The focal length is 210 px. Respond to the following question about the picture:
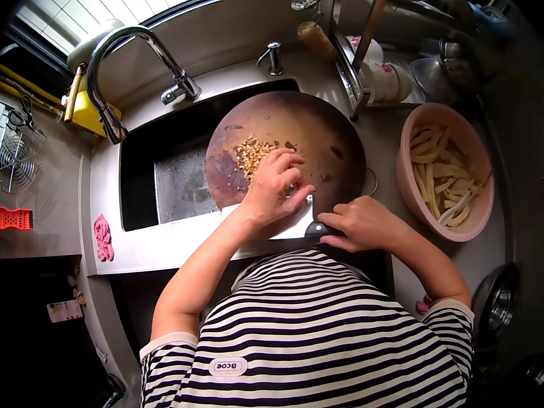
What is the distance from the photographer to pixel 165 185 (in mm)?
764

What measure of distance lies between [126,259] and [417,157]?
83.9 cm

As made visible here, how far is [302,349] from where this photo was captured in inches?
6.76

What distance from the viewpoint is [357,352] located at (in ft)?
0.526

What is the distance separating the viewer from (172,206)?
747 mm

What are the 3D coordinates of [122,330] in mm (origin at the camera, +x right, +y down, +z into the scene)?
(-584, 485, 543)

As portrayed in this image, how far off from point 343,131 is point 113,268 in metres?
0.784

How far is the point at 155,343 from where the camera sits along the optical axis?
0.193 m

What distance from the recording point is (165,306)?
0.257 metres

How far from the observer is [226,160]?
0.475 metres

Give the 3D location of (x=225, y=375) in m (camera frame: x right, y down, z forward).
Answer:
(-0.044, 0.162, 0.145)

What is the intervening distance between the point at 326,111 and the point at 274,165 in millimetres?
258

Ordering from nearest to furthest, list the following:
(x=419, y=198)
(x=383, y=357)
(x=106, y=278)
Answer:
(x=383, y=357) < (x=419, y=198) < (x=106, y=278)

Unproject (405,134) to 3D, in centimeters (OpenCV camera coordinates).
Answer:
(27.8, -14.8, 35.4)

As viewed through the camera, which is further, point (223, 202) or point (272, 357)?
point (223, 202)

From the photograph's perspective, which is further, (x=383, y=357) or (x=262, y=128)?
(x=262, y=128)

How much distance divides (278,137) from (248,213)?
231 millimetres

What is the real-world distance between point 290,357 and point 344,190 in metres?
0.360

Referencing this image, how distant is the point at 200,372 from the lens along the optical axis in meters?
0.148

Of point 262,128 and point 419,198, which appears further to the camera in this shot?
point 262,128

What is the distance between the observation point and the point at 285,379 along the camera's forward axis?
5.44 inches

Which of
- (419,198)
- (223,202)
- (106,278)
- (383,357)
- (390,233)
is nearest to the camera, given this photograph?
(383,357)

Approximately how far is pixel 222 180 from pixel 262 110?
0.654 ft
